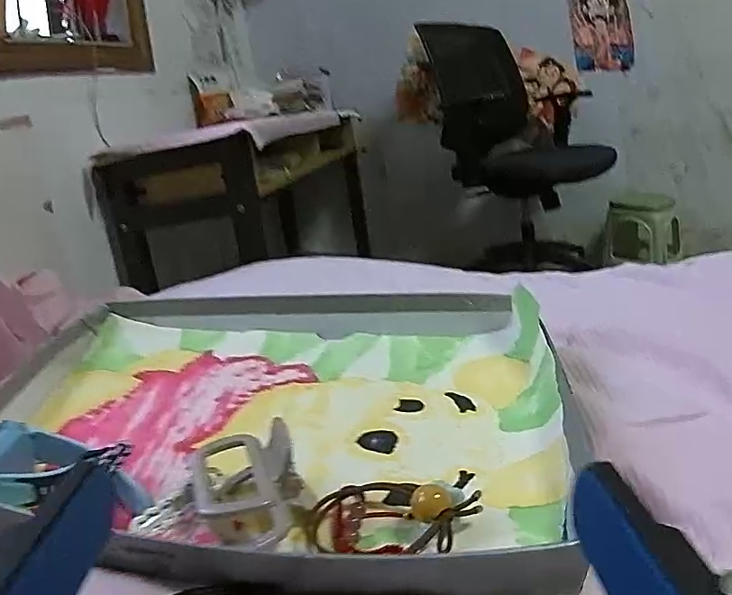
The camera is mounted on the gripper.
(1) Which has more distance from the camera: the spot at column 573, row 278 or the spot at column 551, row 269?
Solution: spot at column 551, row 269
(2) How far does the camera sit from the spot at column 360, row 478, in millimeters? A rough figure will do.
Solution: 275
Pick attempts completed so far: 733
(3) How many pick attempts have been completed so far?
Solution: 733 pick attempts
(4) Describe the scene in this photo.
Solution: A shallow box lined with a painted picture of a yellow bear sits on a pale pink bedspread, with a few small accessories in it. Behind the bed are a cluttered desk, a dark office chair and a small stool against a worn wall. Blue and black gripper fingers show at the left and right edges.
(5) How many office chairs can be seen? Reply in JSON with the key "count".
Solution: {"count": 1}
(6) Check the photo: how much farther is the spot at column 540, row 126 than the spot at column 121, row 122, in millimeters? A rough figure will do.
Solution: 773
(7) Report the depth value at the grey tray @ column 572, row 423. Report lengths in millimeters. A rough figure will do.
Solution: 263
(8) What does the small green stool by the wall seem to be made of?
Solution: Plastic
